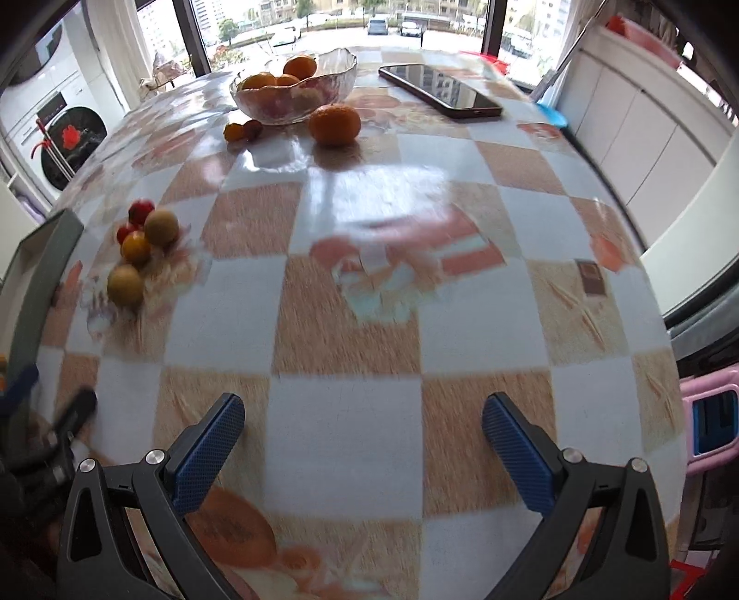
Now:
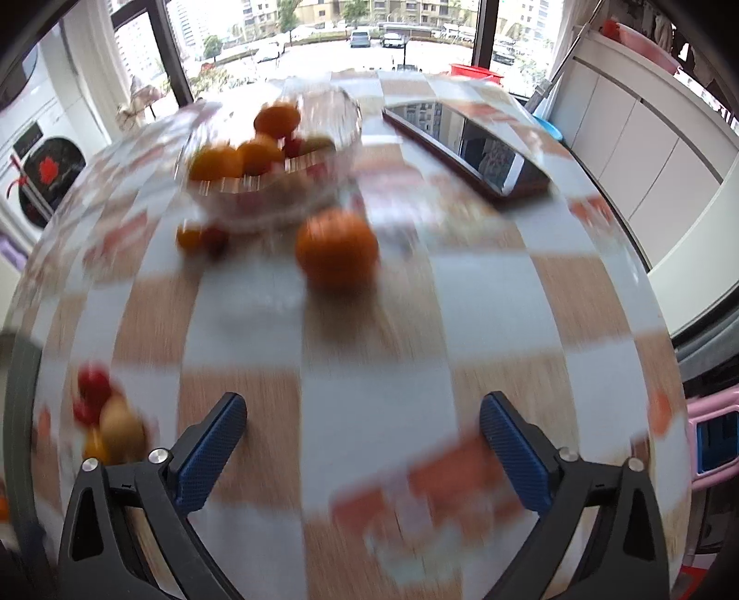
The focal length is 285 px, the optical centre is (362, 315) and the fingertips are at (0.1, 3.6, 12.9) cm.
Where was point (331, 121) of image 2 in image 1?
[338, 68]
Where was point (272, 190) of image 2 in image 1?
[296, 97]
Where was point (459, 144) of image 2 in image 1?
[442, 94]
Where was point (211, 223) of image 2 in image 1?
[251, 119]
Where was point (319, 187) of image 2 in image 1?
[326, 98]
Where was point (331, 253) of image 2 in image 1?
[332, 118]
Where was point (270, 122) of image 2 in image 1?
[295, 68]
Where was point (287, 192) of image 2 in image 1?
[305, 98]
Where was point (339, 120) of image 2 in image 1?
[343, 67]
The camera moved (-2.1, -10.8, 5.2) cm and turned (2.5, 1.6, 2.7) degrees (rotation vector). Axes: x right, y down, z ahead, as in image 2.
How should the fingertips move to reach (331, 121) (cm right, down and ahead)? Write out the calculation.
Same point in image 1: (338, 68)
Lens distortion: too large to triangulate
Estimated depth: about 17.2 cm
Right of the camera: about -2.3 cm
Down from the camera: about -14.2 cm
Offset = (right, down, depth) - fingertips = (-2.3, -14.2, 17.2) - (0.1, 3.6, 12.9) = (-2.4, -17.8, 4.3) cm
Between the fingers? no
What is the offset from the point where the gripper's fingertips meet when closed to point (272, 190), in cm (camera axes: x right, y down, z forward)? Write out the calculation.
Same point in image 1: (296, 97)
Lens distortion: too large to triangulate
Estimated depth: about 13.8 cm
Right of the camera: about -4.9 cm
Down from the camera: about -6.7 cm
Offset = (right, down, depth) - fingertips = (-4.9, -6.7, 13.8) - (0.1, 3.6, 12.9) = (-5.0, -10.3, 0.9) cm
Between the fingers? no
